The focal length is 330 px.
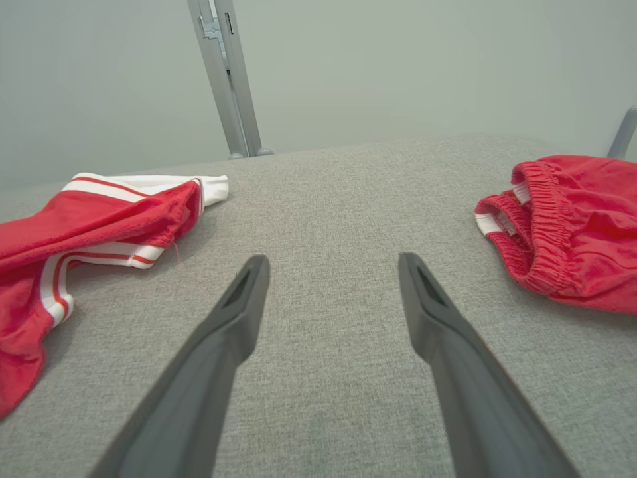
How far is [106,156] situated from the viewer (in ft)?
2.137

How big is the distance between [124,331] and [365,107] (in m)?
0.607

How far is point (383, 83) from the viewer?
25.15 inches

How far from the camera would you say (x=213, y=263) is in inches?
9.18

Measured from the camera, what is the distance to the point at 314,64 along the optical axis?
1.975 feet

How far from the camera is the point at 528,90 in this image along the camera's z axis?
692 mm

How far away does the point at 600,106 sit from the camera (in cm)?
74.5

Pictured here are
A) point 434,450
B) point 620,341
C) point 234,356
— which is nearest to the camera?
point 234,356

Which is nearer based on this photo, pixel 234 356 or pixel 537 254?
pixel 234 356

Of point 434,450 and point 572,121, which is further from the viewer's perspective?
point 572,121

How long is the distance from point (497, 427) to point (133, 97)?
71.7 centimetres

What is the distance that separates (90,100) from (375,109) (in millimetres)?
542

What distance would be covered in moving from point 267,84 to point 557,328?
1.970 feet

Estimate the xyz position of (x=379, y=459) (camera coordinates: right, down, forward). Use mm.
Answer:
(26, 94, 137)

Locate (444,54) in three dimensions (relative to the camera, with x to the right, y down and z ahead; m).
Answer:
(0.244, -0.358, 0.622)

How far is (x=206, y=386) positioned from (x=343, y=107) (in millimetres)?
663

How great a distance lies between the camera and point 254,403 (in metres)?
0.157

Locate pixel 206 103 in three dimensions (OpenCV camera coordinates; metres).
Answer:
(-0.214, -0.257, 0.616)

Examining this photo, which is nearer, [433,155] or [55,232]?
[55,232]

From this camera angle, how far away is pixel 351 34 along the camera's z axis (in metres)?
0.580

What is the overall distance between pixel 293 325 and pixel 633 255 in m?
0.195

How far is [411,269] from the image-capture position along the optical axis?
0.100m

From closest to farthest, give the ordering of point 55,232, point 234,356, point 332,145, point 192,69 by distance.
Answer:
point 234,356 → point 55,232 → point 192,69 → point 332,145
